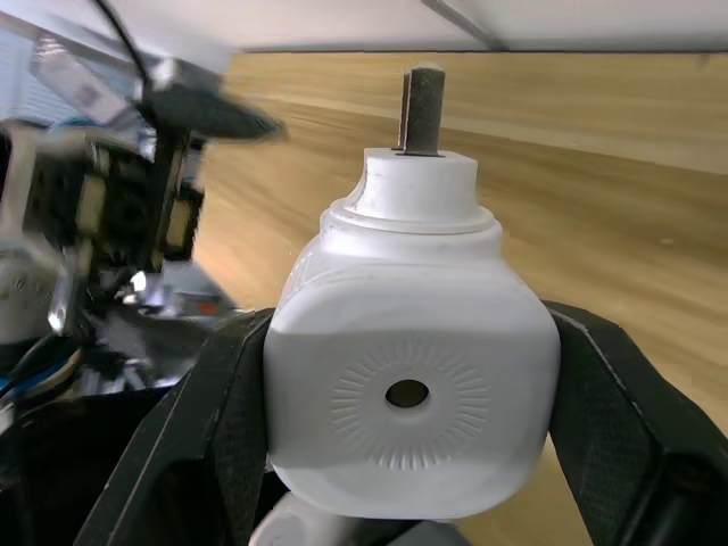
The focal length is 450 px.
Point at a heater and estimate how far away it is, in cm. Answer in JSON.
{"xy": [410, 388], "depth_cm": 8.3}
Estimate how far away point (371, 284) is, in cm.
7.4
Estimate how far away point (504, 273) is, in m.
0.079
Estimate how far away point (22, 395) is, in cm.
30.1
